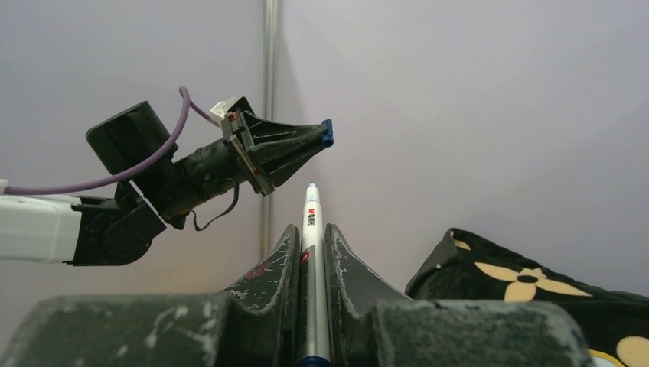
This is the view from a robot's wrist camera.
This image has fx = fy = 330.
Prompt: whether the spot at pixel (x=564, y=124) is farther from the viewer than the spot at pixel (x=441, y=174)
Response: Nope

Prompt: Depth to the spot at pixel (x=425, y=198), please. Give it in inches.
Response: Roughly 30.5 in from the viewpoint.

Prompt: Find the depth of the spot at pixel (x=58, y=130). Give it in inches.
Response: That's 23.2 in.

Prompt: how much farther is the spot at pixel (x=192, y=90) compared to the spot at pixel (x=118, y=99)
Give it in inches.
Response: Something like 5.1 in.

